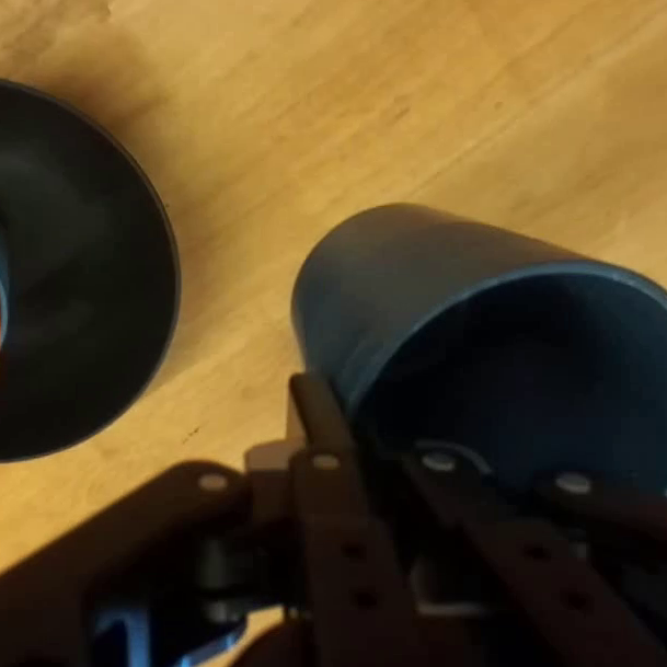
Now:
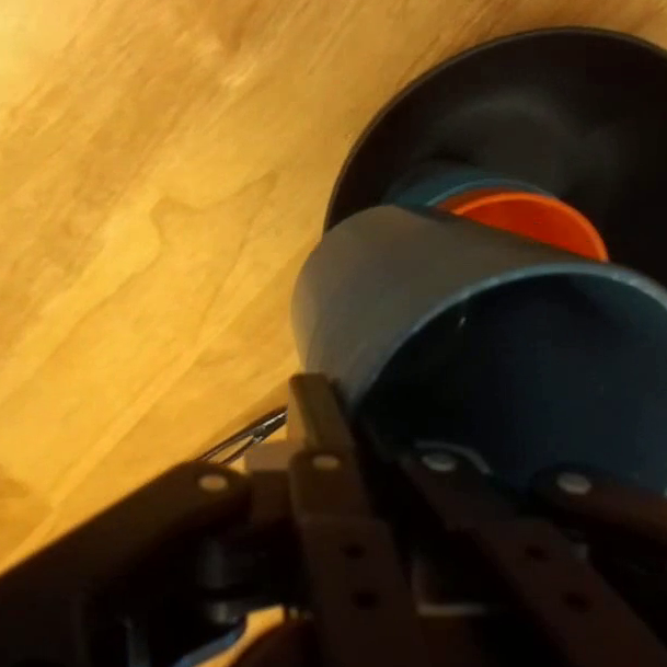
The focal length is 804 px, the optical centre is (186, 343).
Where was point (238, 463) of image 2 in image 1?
out of view
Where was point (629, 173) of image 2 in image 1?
[123, 243]
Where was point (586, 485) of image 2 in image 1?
on the gripper
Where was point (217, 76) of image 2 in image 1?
out of view
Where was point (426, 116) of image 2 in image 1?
out of view
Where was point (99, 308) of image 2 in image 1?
out of view
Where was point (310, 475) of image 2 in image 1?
on the gripper
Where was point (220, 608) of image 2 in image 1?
on the gripper
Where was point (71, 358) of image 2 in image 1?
out of view
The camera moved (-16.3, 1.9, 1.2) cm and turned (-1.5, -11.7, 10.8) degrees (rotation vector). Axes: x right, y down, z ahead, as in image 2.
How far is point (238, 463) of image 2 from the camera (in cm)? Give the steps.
Same point in image 1: out of view, so can't triangulate
Estimated depth ≈ 45.8 cm
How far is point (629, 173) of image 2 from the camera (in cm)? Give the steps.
Same point in image 1: (123, 243)
Lens distortion: small
With the camera's turn undone = (123, 243) rotated by (1.5, 11.7, -10.8) degrees = (267, 219)
Parallax in x = 267 − 629 = -362 px
Pixels from centre = 267 − 186 = 81 px
Depth = (focal length × move right − pixels from centre × move ahead) / parallax = (804 × (-16.3) − 81 × 1.2) / (-362) = (-13105.2 − 97.2) / (-362) = -13202.4 / (-362) = 36.5 cm
